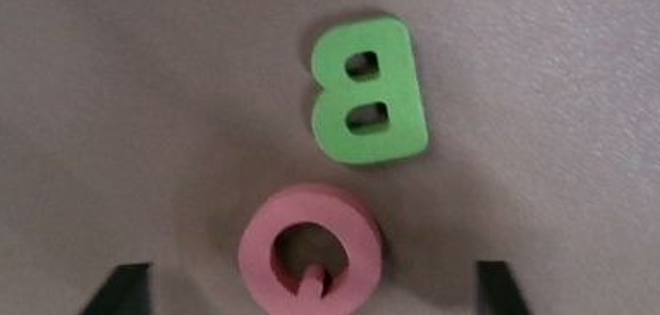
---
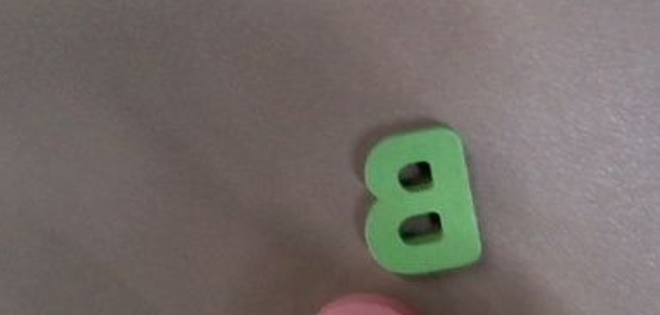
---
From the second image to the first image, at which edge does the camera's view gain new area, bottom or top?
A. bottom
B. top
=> A
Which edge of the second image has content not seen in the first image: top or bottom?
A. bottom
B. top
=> B
